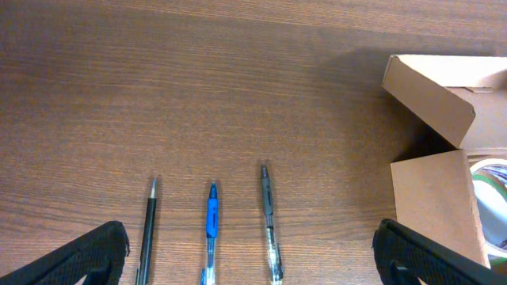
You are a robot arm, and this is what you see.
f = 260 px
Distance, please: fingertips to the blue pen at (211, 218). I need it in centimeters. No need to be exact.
19 cm away.
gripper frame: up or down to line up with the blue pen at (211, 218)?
Move the gripper down.
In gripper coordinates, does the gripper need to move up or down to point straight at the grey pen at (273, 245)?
Move down.
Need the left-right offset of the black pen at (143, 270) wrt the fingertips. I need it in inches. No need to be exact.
Maybe 4 in to the left.
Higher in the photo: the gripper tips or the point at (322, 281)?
The gripper tips are higher in the photo.
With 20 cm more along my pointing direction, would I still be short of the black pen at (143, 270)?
no
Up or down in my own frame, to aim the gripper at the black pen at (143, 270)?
Go down.
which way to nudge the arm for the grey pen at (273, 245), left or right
My answer: right.
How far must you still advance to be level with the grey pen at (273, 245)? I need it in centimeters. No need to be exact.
13 cm.
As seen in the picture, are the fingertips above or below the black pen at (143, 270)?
The fingertips appear above the black pen at (143, 270) in the picture.
